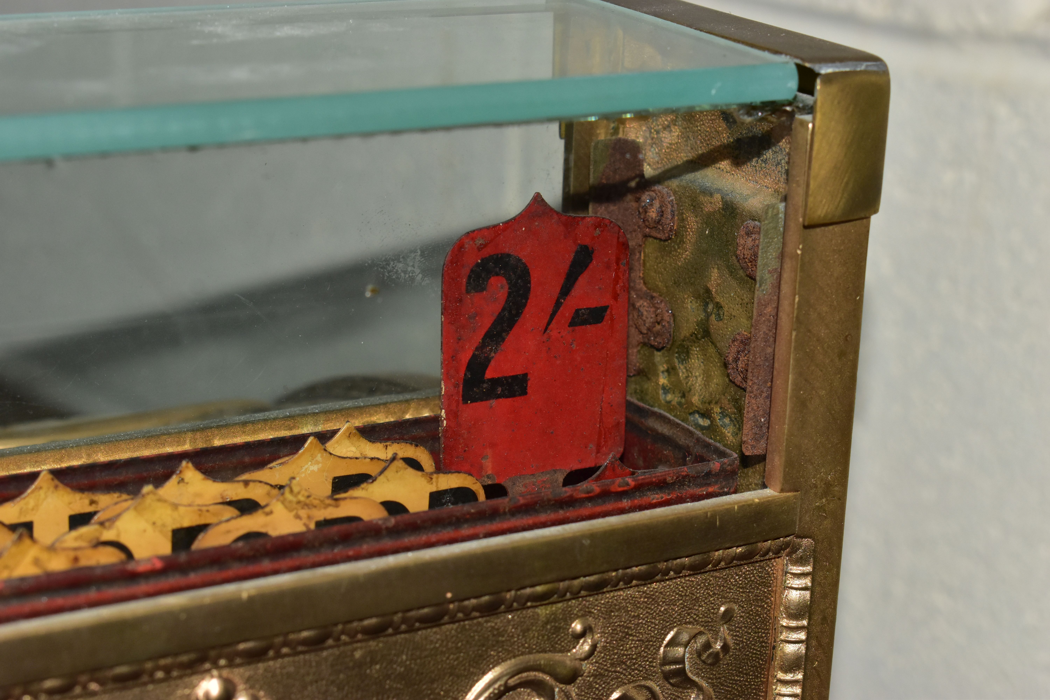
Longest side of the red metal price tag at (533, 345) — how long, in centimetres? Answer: I'd say 4.8 cm.
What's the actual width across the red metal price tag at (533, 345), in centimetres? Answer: The red metal price tag at (533, 345): about 3.3 cm.
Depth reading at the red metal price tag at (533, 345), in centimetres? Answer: That's 31.4 cm.
